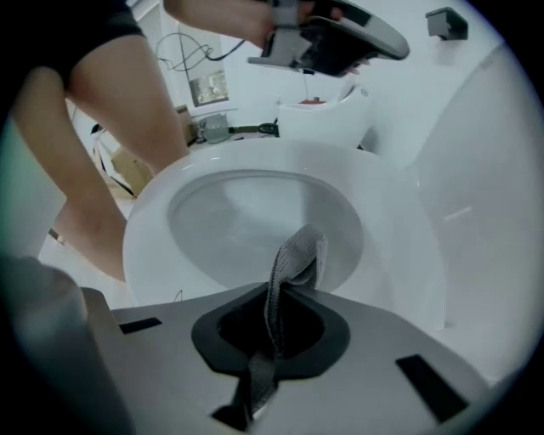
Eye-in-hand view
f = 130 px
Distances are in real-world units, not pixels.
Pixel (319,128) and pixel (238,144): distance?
approximately 71.3 centimetres
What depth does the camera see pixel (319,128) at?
approximately 70.3 centimetres
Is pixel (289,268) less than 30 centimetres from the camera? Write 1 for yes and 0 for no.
1
